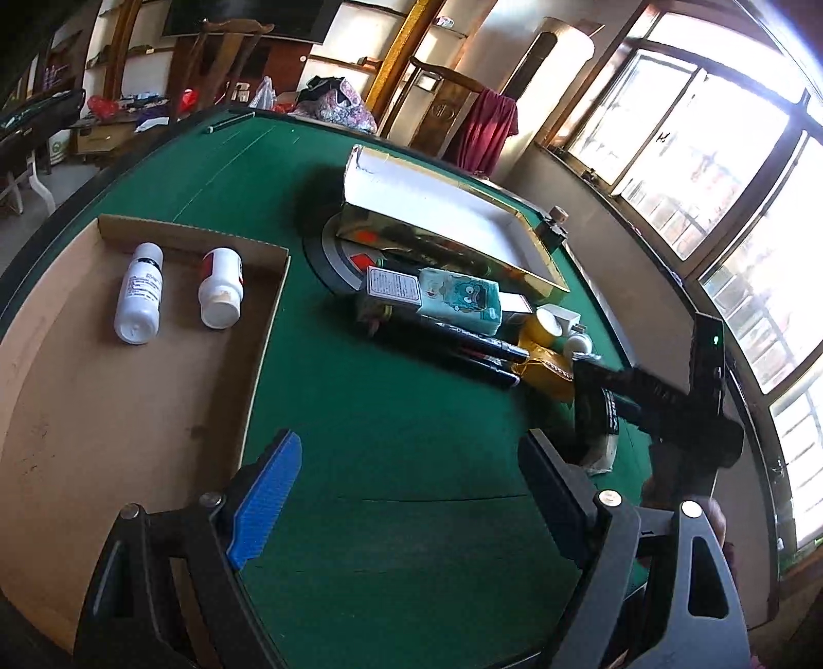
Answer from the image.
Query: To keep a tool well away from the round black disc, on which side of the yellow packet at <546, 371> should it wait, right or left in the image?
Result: right
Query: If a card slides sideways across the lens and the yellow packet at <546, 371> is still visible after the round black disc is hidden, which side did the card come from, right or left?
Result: left
